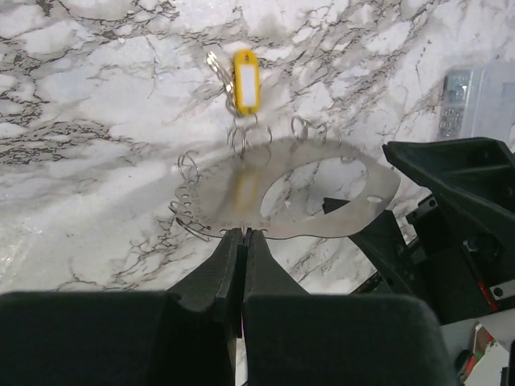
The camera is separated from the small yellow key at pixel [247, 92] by 24.5cm.
